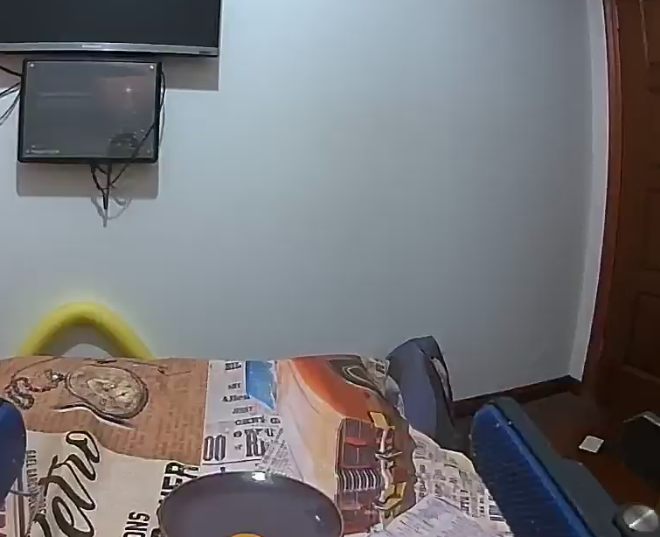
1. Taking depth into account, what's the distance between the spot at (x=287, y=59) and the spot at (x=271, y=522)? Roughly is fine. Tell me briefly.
~1.4m
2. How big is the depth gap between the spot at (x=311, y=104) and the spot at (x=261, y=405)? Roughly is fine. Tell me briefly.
Roughly 0.8m.
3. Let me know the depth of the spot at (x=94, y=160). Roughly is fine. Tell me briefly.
1.3m or so.
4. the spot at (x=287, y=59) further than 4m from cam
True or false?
false
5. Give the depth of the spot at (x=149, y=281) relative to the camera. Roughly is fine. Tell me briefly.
The depth is 1.5m.
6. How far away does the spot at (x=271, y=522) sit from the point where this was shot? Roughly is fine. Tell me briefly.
Approximately 0.5m.
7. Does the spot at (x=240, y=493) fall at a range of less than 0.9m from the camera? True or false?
true
